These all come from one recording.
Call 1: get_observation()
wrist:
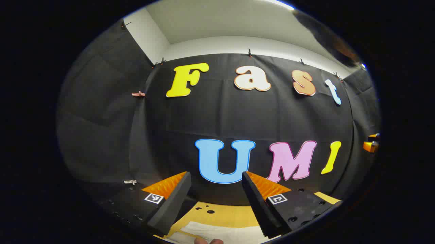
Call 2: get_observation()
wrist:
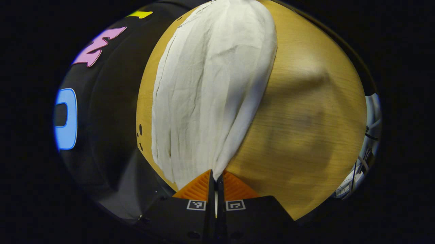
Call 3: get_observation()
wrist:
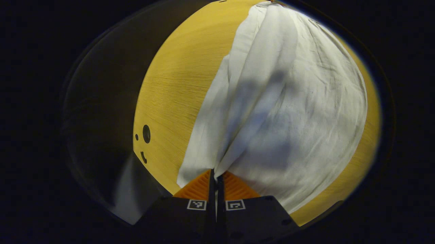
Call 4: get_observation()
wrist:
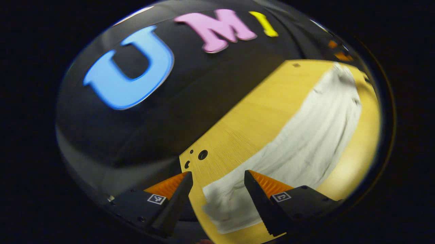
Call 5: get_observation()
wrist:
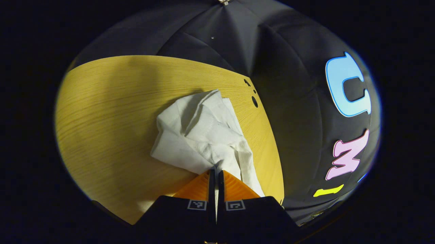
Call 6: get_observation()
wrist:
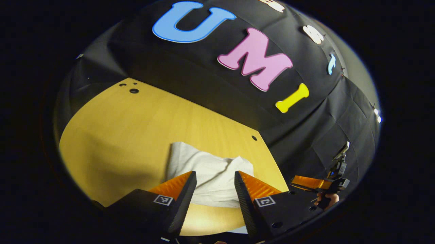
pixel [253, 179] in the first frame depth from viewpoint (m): 0.11
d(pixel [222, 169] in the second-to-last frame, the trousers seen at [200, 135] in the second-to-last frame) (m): 0.06
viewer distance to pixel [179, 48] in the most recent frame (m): 0.35
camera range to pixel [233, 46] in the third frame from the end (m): 0.39
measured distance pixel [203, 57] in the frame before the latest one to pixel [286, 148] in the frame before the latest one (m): 0.69
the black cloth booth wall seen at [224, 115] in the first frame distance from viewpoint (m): 0.56
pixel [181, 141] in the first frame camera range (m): 0.57
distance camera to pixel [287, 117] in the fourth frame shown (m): 0.31
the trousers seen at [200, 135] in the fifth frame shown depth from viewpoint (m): 0.14
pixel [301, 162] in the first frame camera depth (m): 0.51
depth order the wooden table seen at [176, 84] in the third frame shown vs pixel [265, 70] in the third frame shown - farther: wooden table seen at [176, 84] in the third frame shown
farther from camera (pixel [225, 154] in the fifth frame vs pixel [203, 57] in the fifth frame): pixel [203, 57] in the fifth frame
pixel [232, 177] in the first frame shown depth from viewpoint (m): 0.55
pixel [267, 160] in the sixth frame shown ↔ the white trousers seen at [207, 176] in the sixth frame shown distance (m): 0.58
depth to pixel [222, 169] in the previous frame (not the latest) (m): 0.14
